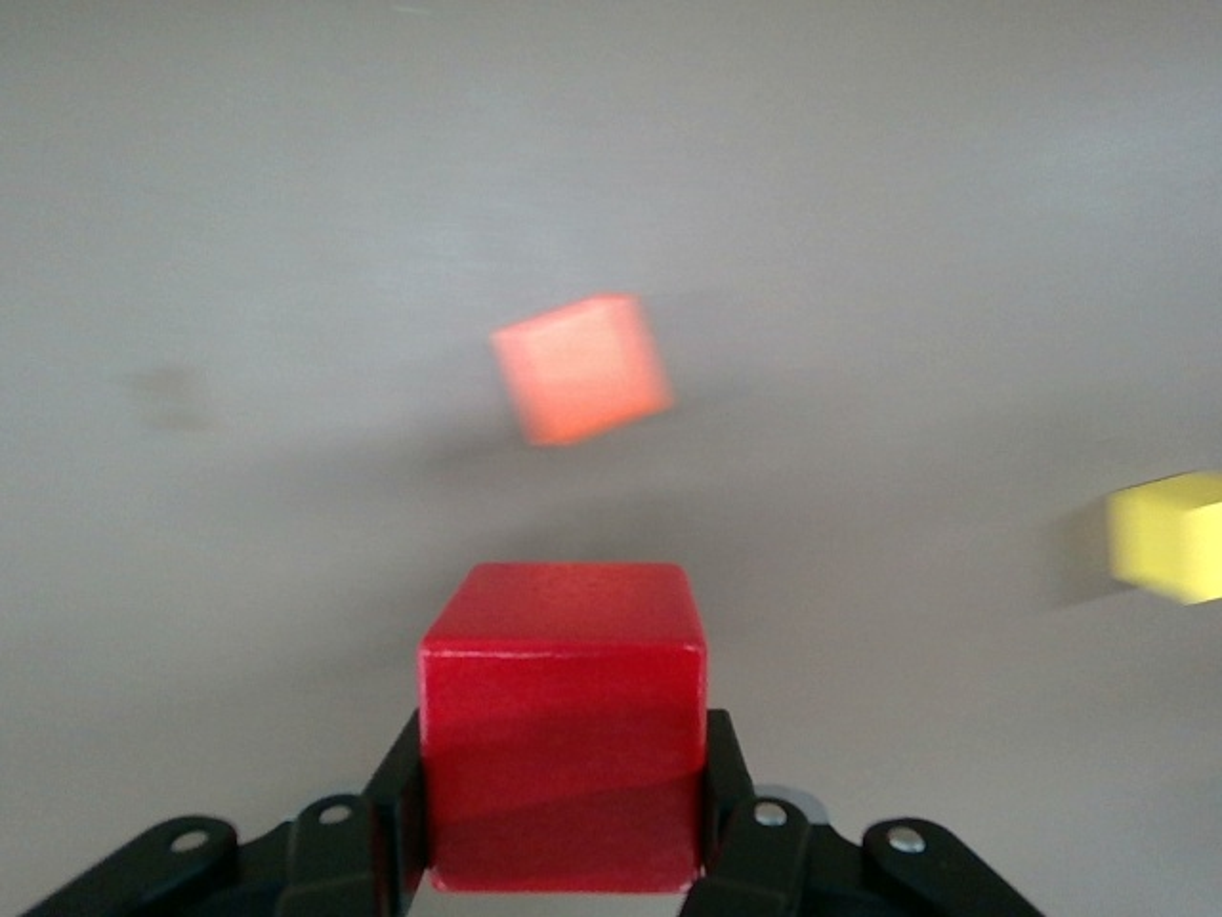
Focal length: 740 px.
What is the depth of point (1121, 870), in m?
0.448
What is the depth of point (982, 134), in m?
0.355
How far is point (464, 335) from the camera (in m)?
0.334
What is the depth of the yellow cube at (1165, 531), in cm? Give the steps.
True size ≈ 6.1 cm
Endpoints: (1165, 480), (1165, 595)
Apparent size = 595 − 480 = 115 px
Distance from the camera = focal length × true size ÷ apparent size = 740 × 6.1 ÷ 115 = 39.3 cm
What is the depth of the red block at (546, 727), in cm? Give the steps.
True size ≈ 5.1 cm
Endpoints: (422, 727), (703, 727)
Apparent size = 703 − 422 = 281 px
Distance from the camera = focal length × true size ÷ apparent size = 740 × 5.1 ÷ 281 = 13.4 cm
